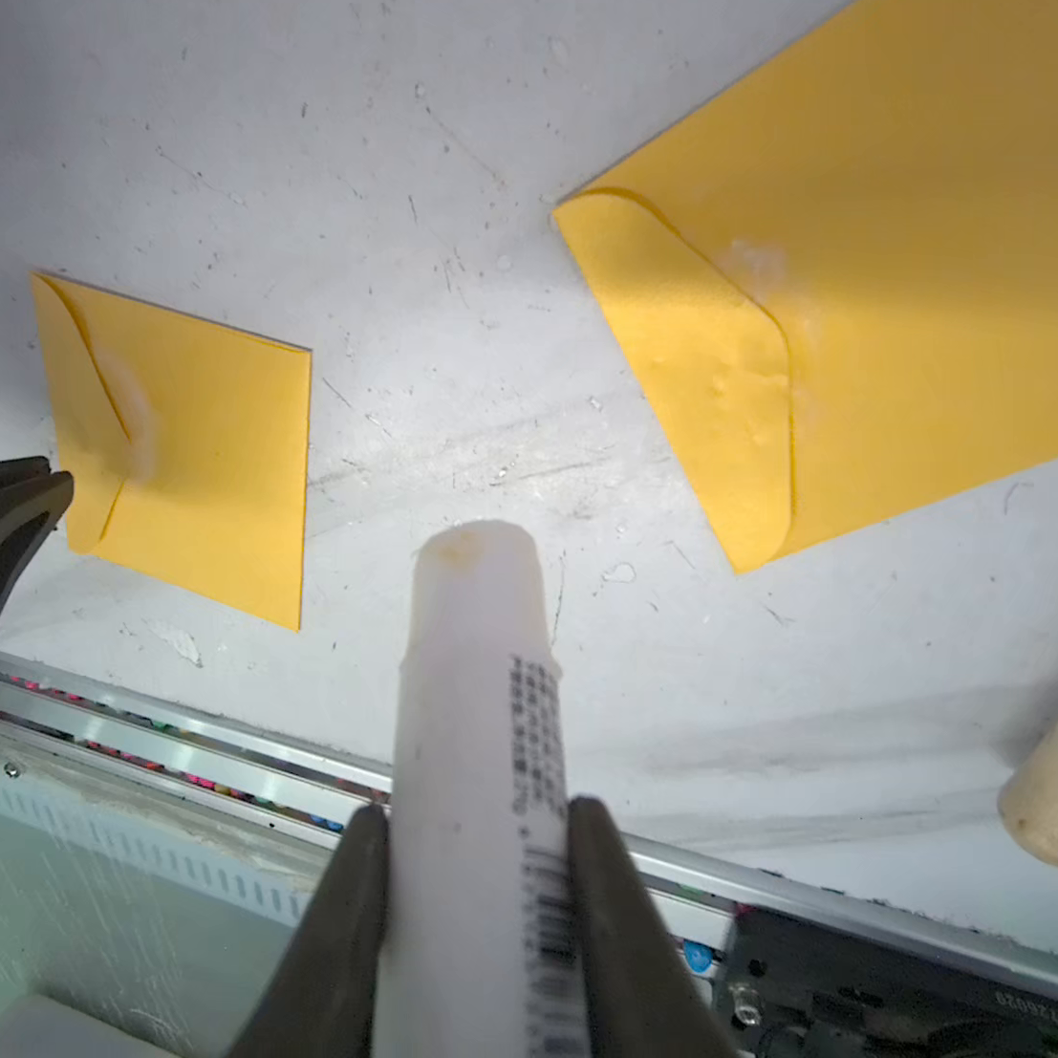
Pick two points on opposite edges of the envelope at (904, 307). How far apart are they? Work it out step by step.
Physical span ≈ 10.9 cm
Edge pixels: (806, 35), (970, 487)
Span in the image = √((970 − 806)² + (487 − 35)²) = 481 px
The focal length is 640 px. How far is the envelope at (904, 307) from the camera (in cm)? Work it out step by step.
Distance = focal length × physical span ÷ span in the image = 640 × 10.9 ÷ 481 = 14.5 cm
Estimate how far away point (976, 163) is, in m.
0.139
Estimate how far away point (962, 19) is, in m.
0.131
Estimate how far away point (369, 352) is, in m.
0.200
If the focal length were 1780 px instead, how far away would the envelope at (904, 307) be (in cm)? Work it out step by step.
Distance = focal length × physical span ÷ span in the image = 1780 × 10.9 ÷ 481 = 40.3 cm
